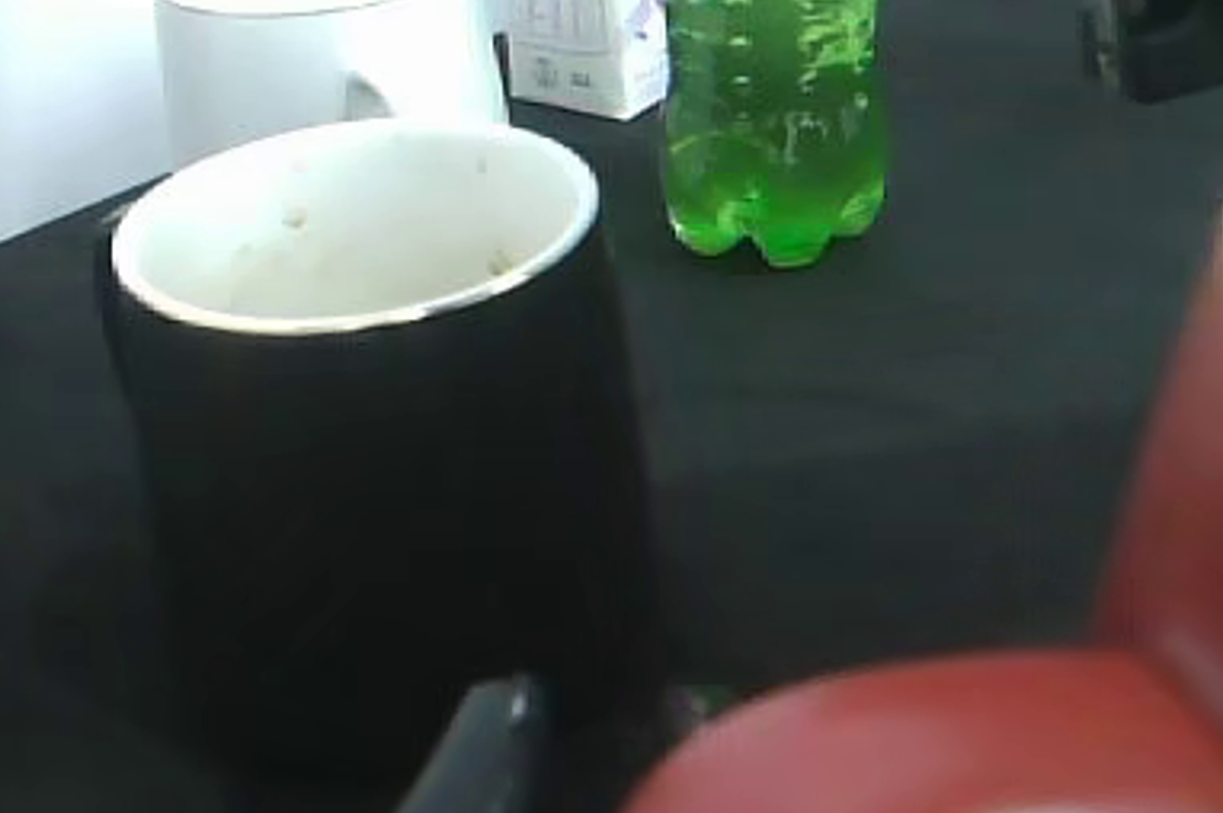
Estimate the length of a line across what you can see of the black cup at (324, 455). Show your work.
Real span ≈ 8.0 cm
Edges: (144, 491), (631, 394)
Apparent span = √((631 - 144)² + (491 - 394)²) = 497 px
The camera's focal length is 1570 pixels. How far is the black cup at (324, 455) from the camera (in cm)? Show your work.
Distance from the camera = focal length × real span / apparent span = 1570 × 8.0 / 497 = 25.3 cm
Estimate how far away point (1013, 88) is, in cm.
49.4
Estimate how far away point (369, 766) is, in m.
0.250
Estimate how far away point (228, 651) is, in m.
0.251
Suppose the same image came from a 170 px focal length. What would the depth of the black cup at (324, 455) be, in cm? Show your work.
Distance from the camera = focal length × real span / apparent span = 170 × 8.0 / 497 = 2.7 cm
